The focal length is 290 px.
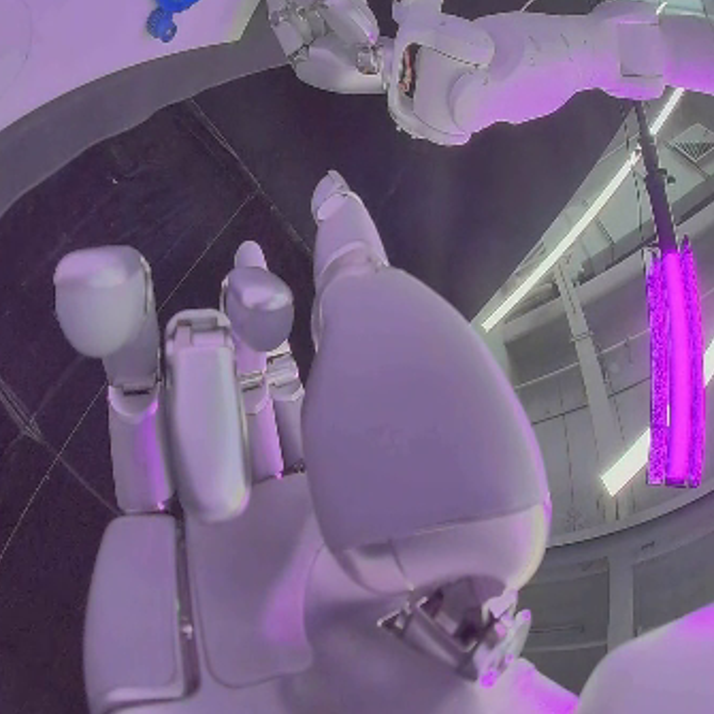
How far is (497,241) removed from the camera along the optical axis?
113.2 cm

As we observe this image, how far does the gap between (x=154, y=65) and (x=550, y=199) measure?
4.702 ft

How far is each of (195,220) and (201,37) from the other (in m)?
0.60

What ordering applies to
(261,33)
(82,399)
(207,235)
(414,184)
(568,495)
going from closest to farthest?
(261,33) → (82,399) → (207,235) → (414,184) → (568,495)

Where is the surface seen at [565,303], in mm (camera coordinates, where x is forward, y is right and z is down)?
(2300, 1973, -327)

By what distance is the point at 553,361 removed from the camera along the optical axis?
2.52 m

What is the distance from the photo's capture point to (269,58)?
0.38m

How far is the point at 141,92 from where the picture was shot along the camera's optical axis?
184 mm

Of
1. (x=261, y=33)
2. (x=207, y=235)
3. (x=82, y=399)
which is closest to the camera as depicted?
(x=261, y=33)

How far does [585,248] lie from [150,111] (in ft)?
11.85

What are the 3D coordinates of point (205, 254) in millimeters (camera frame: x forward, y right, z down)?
(731, -436, -227)

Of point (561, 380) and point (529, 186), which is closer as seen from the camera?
point (529, 186)

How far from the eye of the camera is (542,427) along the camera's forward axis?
8.343 ft

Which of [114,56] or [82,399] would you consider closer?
[114,56]

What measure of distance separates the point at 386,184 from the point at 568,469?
2.64m

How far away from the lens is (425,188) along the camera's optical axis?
97.7 centimetres

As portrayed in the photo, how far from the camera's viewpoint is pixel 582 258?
2524mm

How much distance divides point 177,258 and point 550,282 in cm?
316.5

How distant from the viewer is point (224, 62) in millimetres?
277

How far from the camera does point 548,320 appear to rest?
8.488ft

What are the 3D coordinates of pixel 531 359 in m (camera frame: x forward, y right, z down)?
(2.664, 1.782, 0.069)

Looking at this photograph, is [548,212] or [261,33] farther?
[548,212]

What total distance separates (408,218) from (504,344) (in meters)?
2.29
